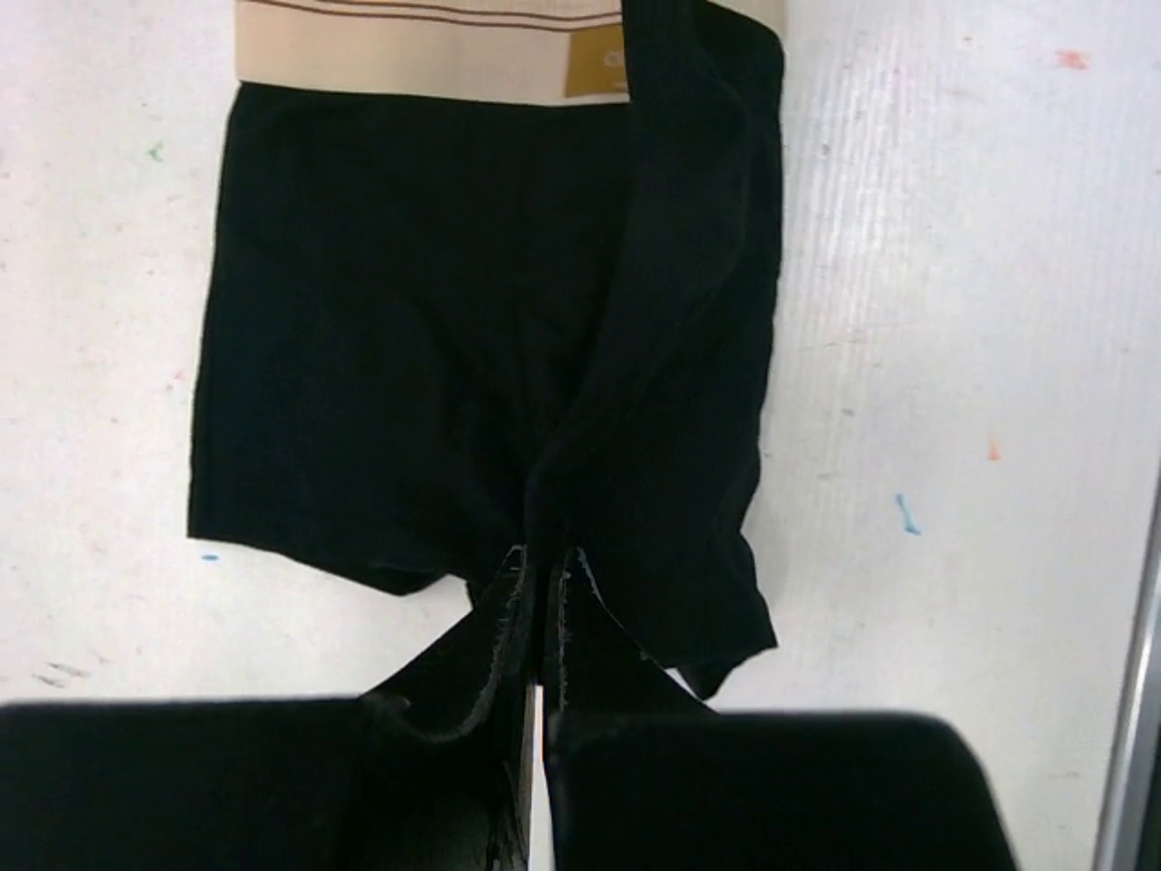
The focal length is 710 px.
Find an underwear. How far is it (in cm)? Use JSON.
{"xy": [490, 331], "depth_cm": 26.0}
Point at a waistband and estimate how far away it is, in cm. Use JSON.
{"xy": [537, 53], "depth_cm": 24.9}
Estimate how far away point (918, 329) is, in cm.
24.6
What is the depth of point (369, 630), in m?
0.280
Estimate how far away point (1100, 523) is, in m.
0.246
